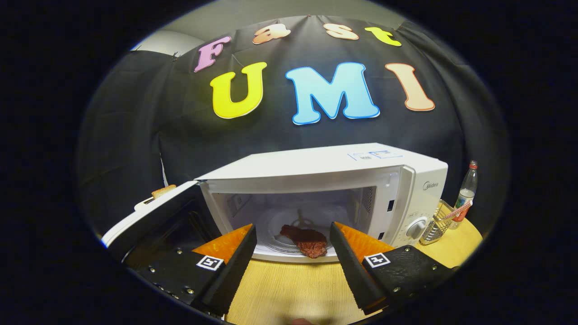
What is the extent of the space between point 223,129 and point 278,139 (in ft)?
0.87

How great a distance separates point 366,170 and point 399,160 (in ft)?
0.23

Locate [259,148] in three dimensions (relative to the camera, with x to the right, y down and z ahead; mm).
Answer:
(-142, -94, 603)

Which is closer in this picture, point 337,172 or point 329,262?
point 337,172

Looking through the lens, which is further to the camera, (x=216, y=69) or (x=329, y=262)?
(x=216, y=69)

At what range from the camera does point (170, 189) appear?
13.73 inches

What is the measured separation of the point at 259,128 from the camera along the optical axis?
585 mm

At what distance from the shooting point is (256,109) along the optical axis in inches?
22.40

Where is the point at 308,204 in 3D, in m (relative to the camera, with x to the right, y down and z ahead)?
(0.047, 0.126, 0.437)

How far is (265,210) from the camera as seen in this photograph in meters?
0.43

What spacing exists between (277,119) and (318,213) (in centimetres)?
43.5

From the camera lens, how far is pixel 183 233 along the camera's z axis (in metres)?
0.14

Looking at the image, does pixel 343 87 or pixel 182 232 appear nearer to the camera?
pixel 182 232

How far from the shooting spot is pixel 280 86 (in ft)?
1.75

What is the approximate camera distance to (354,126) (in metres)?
0.51

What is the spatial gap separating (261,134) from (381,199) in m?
0.53

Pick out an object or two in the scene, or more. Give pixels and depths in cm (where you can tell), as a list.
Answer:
- glass turntable (275,241)
- red cap (474,166)
- wire holder (435,225)
- white microwave (407,181): 14.2 cm

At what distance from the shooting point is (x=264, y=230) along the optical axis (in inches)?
13.21
